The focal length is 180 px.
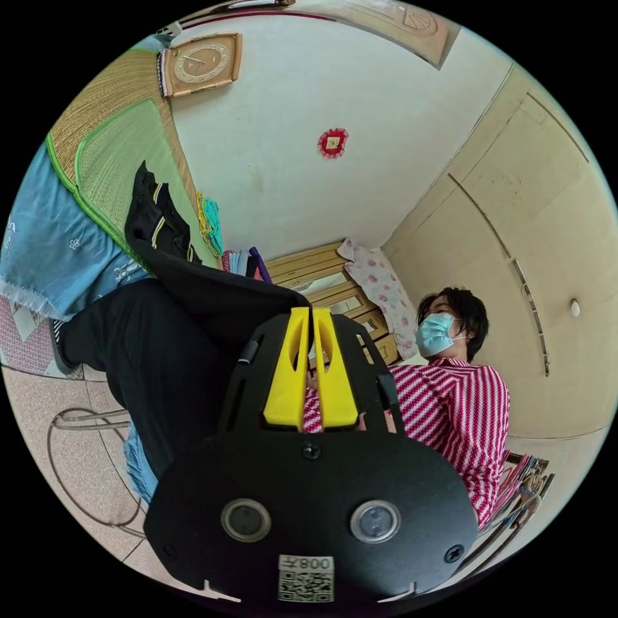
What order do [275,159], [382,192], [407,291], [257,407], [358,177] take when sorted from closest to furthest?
[257,407] < [275,159] < [358,177] < [382,192] < [407,291]

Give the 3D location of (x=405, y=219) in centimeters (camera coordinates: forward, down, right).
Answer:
(246.4, -154.8, 152.0)

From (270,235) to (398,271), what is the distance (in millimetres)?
2300

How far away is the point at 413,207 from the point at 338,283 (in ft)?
5.737

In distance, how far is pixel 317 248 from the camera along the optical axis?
228.1 centimetres

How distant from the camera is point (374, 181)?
4.955ft

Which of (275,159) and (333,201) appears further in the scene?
(333,201)

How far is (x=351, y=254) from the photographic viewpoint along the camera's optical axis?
2.283 m

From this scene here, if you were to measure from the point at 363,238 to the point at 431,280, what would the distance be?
123.4cm

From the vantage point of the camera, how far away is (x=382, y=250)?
3139mm

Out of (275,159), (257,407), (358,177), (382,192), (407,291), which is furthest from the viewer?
(407,291)

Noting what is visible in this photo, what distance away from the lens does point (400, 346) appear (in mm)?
2015

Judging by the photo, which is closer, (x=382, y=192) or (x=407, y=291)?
(x=382, y=192)

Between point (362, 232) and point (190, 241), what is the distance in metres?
2.329

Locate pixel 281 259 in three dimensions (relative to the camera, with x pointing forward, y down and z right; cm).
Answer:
(214.9, -68.5, -36.7)

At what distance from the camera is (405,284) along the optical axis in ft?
9.354

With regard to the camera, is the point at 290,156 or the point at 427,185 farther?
the point at 427,185

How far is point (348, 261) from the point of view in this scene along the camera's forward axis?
2264 millimetres

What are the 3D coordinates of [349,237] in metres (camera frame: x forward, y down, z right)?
(2.411, -1.105, 0.548)

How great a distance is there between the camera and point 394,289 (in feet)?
7.294

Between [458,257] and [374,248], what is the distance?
149.7cm

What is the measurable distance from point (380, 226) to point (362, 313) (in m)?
1.415

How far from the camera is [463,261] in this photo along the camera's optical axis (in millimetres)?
1813
